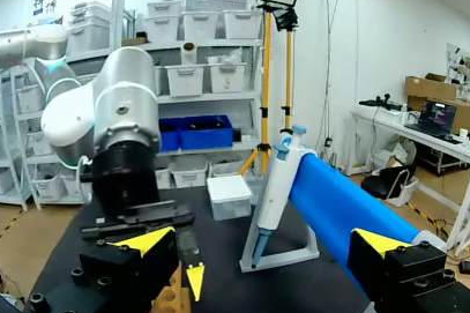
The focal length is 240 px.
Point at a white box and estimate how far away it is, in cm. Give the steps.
Pixel: (230, 194)
Edge pixels: (210, 200), (250, 193)
Apparent span = sqrt((250 - 210)^2 + (200 - 193)^2) = 41 px
True span: about 10.3 cm
Depth = focal length * true span / apparent span = 240 * 10.3 / 41 = 60.3 cm
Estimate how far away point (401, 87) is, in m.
2.875
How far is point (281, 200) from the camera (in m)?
0.309
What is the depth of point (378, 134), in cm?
288.8
